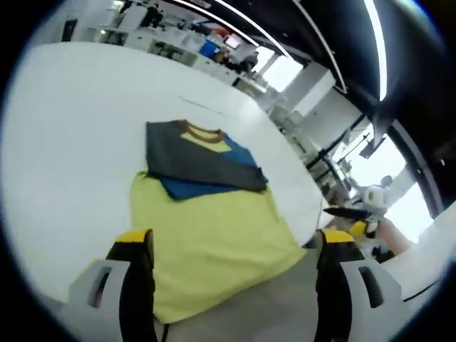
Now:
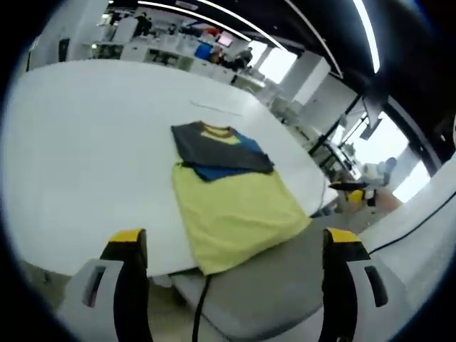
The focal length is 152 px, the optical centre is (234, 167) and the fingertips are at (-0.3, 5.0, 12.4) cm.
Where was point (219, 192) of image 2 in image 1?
[192, 216]
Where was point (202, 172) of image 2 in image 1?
[172, 186]
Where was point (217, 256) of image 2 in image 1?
[178, 301]
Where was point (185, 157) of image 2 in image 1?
[152, 166]
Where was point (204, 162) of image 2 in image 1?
[178, 174]
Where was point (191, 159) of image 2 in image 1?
[160, 168]
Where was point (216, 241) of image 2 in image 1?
[178, 282]
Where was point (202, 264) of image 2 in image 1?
[158, 311]
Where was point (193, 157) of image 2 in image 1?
[164, 166]
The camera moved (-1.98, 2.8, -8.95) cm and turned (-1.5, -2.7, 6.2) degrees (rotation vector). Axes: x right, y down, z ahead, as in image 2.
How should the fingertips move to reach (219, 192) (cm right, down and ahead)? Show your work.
Same point in image 1: (192, 216)
Lens distortion: too large to triangulate
Depth: about 33.2 cm
Right of the camera: about -3.2 cm
Down from the camera: about 5.6 cm
Offset = (right, down, depth) - fingertips = (-3.2, 5.6, 33.2) - (-0.3, 5.0, 12.4) = (-2.9, 0.6, 20.8) cm
If I closed now, would that point be between the fingertips? no
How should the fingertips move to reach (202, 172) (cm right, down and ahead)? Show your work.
Same point in image 1: (172, 186)
Lens distortion: too large to triangulate
Depth: about 34.0 cm
Right of the camera = (x - centre x) * depth / focal length = (202 - 234) * 34.0 / 152 = -7.2 cm
Down from the camera = (y - centre y) * depth / focal length = (172 - 167) * 34.0 / 152 = 1.1 cm
Offset = (right, down, depth) - fingertips = (-7.2, 1.1, 34.0) - (-0.3, 5.0, 12.4) = (-6.9, -3.9, 21.6) cm
If I closed now, would that point be between the fingertips? no
